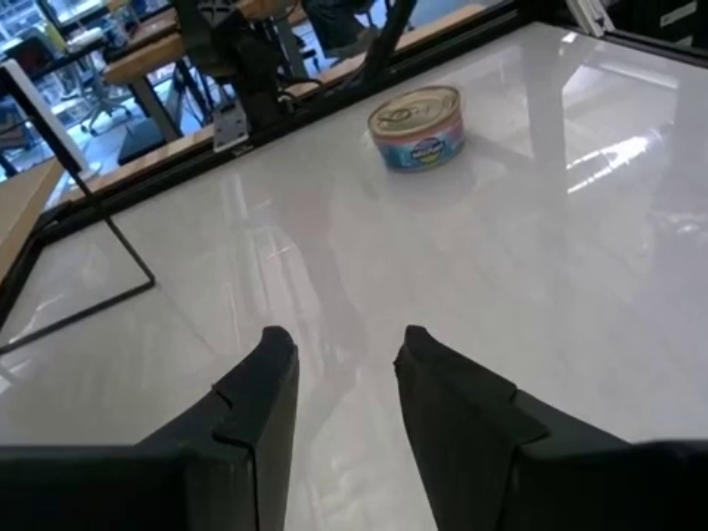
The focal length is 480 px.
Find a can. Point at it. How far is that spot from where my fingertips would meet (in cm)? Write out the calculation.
Where the fingertips would meet: at (345, 353), depth ≈ 11.0 cm
Can: at (416, 124), depth ≈ 42.0 cm
Ahead = object depth - fingertip depth = 42.0 - 11.0 = 31.0 cm
Right of the fingertips ≈ 9.2 cm
Down from the fingertips ≈ -14.7 cm
Straight-line distance = sqrt(ahead^2 + right^2 + down^2) = sqrt(31.0^2 + 9.2^2 + (-14.7)^2) = 35.5 cm
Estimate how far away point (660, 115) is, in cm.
37.0
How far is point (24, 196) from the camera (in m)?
0.34
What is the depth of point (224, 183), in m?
0.59
